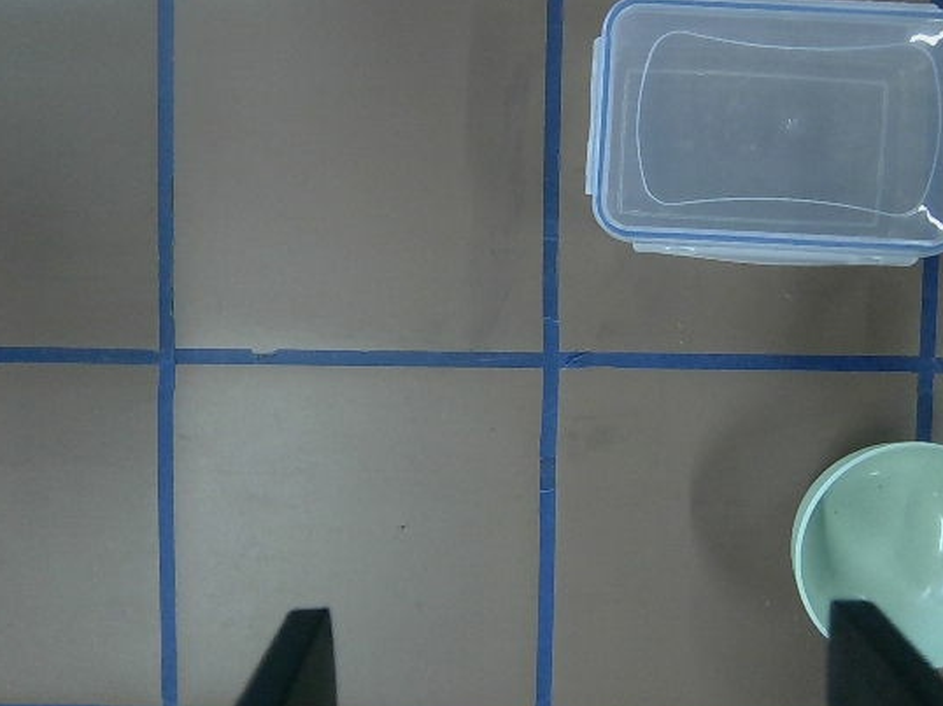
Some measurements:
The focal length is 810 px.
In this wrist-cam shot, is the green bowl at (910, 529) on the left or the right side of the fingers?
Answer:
right
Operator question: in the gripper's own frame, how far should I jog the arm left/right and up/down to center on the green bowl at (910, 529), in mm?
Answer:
right 238, down 103
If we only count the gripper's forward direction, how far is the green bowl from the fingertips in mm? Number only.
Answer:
347
